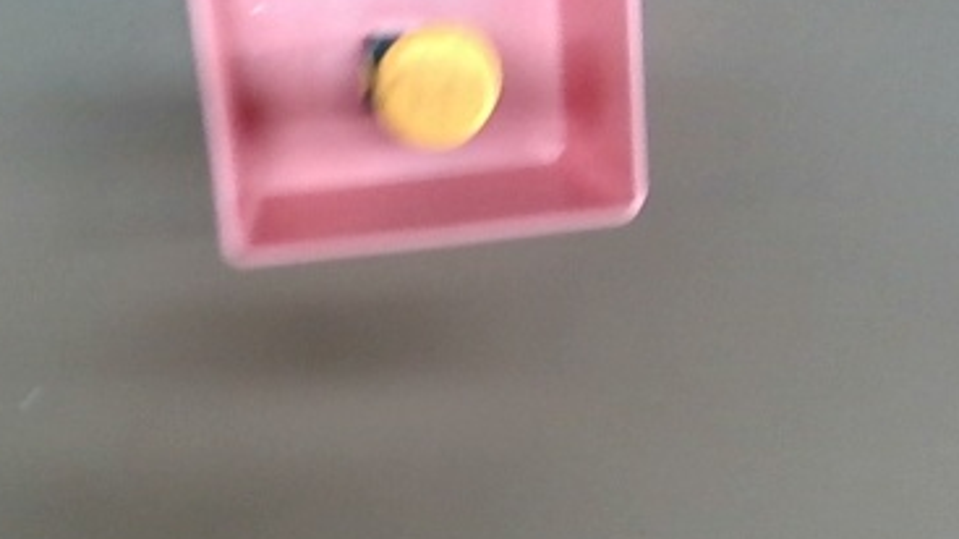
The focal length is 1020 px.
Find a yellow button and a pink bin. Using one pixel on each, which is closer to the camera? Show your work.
Yellow button: pixel (435, 82), depth: about 32.4 cm
Pink bin: pixel (262, 147), depth: about 40.6 cm
Depths: 32.4 < 40.6
Answer: yellow button
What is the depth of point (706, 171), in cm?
42.1
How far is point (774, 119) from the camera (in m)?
0.417
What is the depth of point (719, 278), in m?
0.433
